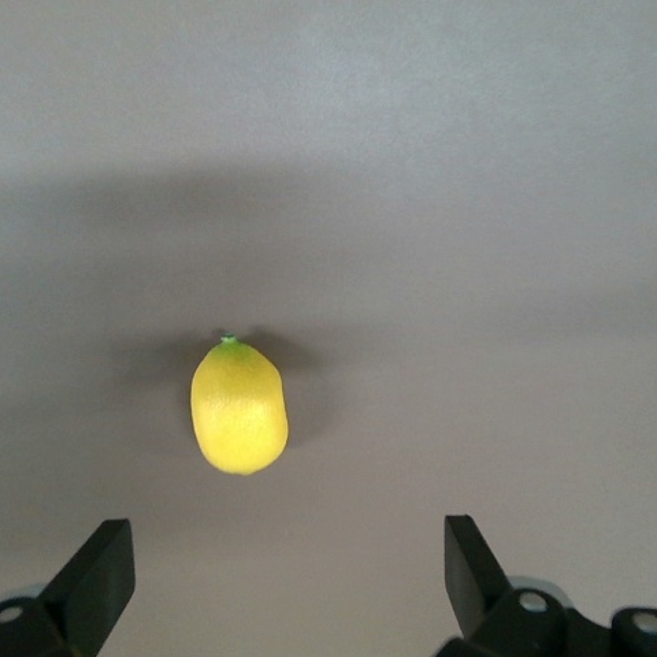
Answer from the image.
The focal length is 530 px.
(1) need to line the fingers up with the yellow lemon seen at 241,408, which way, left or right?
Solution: Hmm, left.
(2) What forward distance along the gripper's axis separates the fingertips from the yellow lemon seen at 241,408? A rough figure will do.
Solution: The yellow lemon seen at 241,408 is 0.15 m ahead.
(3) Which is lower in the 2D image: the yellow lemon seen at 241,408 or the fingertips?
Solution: The fingertips are lower in the 2D image.
